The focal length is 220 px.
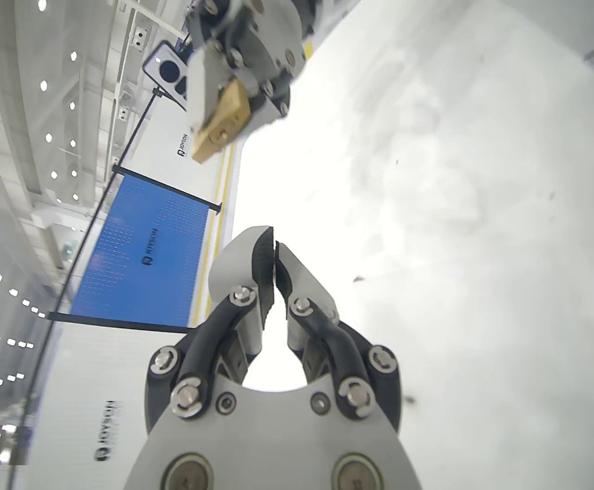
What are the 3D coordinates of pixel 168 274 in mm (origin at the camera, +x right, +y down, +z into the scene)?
(-1110, 263, 2174)

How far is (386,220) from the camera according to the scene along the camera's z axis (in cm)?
24.7

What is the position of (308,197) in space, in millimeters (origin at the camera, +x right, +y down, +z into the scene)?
(46, -85, 376)

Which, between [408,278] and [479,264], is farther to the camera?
[408,278]

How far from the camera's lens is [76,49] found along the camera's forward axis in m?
3.613

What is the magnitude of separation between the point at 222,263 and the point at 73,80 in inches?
251.13

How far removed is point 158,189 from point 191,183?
42.0 cm

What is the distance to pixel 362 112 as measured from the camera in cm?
32.7

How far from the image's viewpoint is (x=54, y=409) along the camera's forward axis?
1358mm

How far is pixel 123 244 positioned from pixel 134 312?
627 mm

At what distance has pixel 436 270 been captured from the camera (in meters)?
0.192

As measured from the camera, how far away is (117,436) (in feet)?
5.009

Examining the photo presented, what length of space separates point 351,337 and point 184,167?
3057mm

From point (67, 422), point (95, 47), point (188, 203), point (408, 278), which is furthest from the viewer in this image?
point (95, 47)

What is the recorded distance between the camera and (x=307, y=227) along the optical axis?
0.355 m

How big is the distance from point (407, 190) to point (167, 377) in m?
0.263

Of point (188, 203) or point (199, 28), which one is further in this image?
point (188, 203)

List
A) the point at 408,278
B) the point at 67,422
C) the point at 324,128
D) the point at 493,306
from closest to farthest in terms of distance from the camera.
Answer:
1. the point at 493,306
2. the point at 408,278
3. the point at 324,128
4. the point at 67,422

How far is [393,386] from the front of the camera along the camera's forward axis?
0.064 meters

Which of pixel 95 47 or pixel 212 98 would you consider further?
pixel 95 47

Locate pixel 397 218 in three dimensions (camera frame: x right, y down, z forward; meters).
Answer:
(0.126, -0.031, 0.236)

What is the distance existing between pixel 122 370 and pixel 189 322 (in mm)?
635

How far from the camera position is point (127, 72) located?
13.660ft
